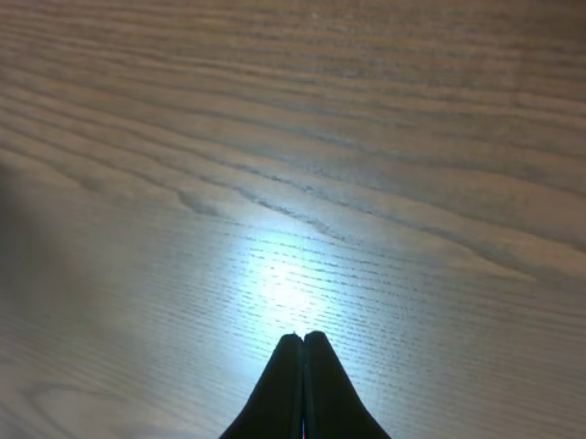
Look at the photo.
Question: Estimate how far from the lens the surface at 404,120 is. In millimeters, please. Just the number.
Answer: 198

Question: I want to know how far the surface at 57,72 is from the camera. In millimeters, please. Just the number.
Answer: 258

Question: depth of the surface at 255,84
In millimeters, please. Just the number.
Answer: 218

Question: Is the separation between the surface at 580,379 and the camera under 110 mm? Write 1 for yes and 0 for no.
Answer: 0

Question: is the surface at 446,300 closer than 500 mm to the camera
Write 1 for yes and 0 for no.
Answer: 1

